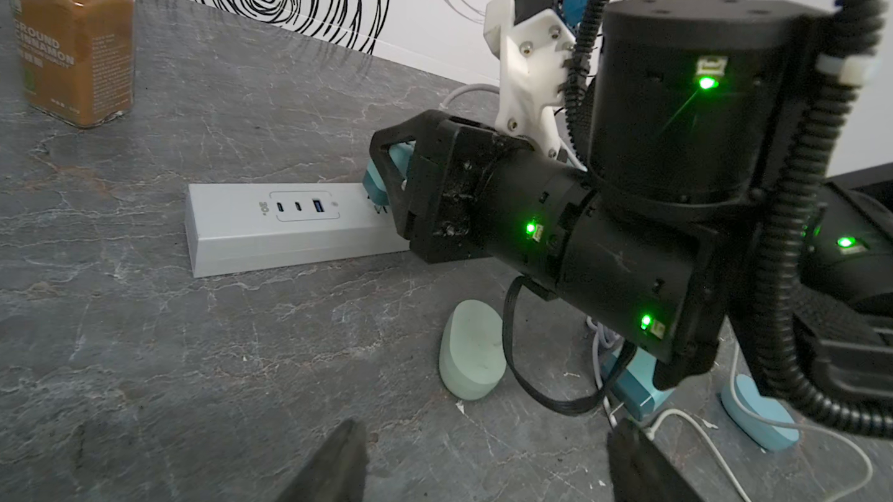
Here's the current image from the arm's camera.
Question: Which way is the strip from the fingertips, left or right, and how far?
(a) right: 12.3cm
(b) left: 12.3cm
Answer: (b) left: 12.3cm

Question: What's the distance from the claw tips to the headset?
(a) 7.6cm
(b) 11.3cm
(c) 16.7cm
(d) 24.7cm
Answer: (c) 16.7cm

Question: Suppose you drive the end effector forward by 30cm. Would you still come up short of the strip?
(a) Yes
(b) No
Answer: (b) No

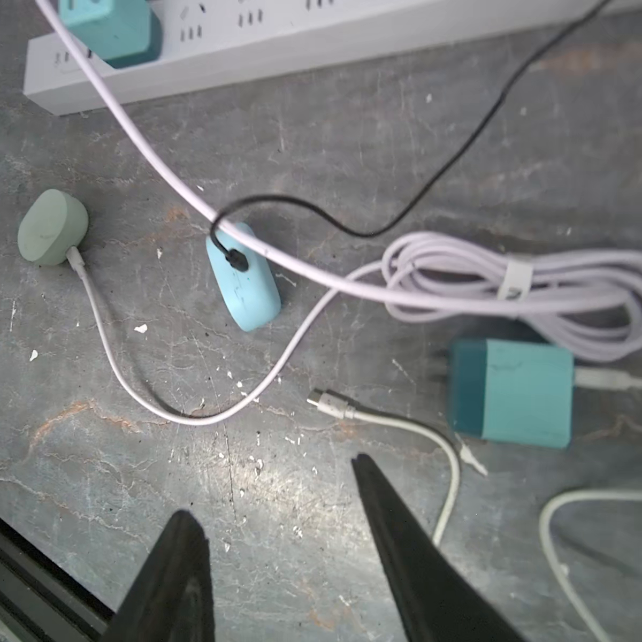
Question: Which way is the loose teal charger from the fingertips, left or right, and how far?
(a) right: 11.0cm
(b) left: 11.0cm
Answer: (a) right: 11.0cm

Question: Suppose you drive the end effector forward by 3cm. Would you still come up short of the loose teal charger?
(a) No
(b) Yes
Answer: (b) Yes

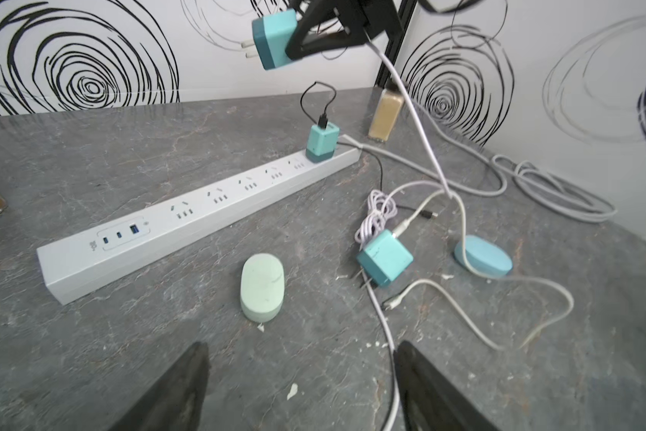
Question: Which way is the teal charger from the fingertips, left or right, and how far?
(a) left: 2.5cm
(b) right: 2.5cm
Answer: (a) left: 2.5cm

Question: Suppose you drive the end effector forward by 7cm. Would you still come up short of the white power strip?
(a) No
(b) Yes
Answer: (b) Yes

